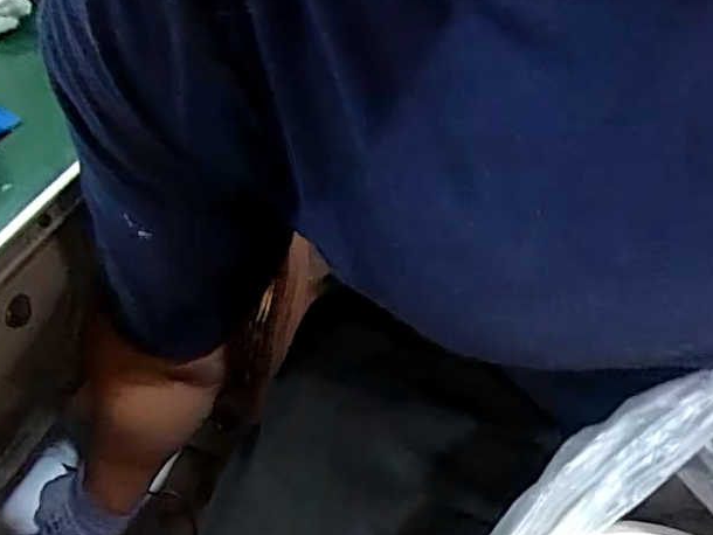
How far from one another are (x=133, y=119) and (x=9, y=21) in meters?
0.35

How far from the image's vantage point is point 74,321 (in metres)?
0.45

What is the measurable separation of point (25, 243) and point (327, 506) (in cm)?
22.2

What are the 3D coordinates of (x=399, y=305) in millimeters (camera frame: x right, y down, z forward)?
(17, 16, 275)

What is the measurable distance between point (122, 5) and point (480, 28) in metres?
0.12

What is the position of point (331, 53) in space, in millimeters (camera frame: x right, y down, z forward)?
(-8, -67, 209)

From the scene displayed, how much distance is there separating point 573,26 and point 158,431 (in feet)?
1.27

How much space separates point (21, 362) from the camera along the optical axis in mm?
422

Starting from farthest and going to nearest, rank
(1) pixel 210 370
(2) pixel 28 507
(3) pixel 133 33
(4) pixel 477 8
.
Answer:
1. (2) pixel 28 507
2. (1) pixel 210 370
3. (3) pixel 133 33
4. (4) pixel 477 8

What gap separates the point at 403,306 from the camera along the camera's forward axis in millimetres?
273

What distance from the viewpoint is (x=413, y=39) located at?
0.21 meters

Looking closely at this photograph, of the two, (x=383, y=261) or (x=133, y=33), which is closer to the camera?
(x=133, y=33)

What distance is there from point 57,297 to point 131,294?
0.11 m

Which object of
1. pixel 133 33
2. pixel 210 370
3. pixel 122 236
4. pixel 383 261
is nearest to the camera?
pixel 133 33

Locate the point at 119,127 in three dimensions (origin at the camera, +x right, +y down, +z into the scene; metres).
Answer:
(-0.091, -0.054, 0.252)

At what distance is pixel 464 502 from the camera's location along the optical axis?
296 millimetres

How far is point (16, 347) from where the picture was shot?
416mm

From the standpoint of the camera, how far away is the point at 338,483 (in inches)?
11.42

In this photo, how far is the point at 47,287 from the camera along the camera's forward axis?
0.42 m

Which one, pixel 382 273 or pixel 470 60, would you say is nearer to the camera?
pixel 470 60

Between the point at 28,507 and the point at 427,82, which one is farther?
the point at 28,507

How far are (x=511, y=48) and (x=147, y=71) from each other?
0.404 ft

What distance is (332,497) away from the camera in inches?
11.20
